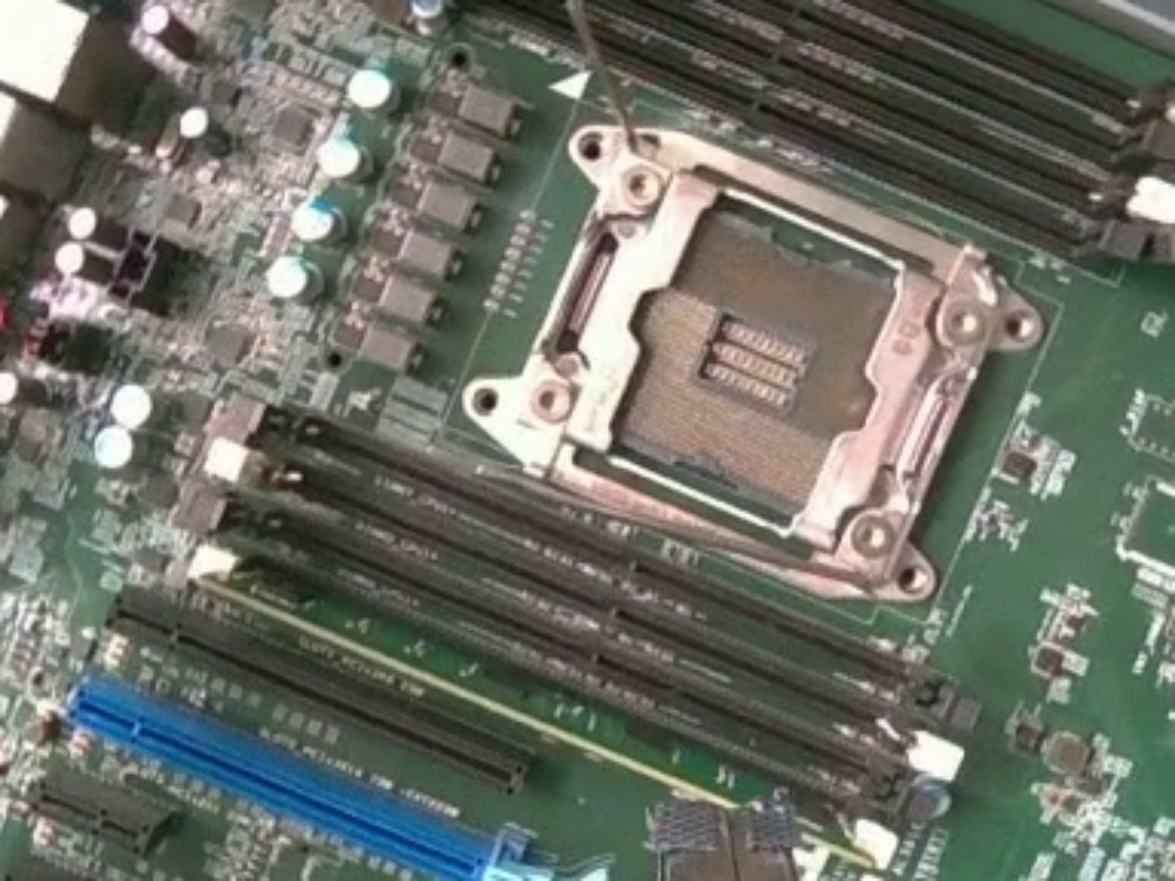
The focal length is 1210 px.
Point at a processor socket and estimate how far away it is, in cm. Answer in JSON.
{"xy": [748, 377], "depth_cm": 24.5}
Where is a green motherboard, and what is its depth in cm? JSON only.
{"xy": [1170, 530], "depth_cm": 24.7}
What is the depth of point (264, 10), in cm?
24.5
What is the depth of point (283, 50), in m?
0.246
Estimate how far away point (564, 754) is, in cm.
24.9
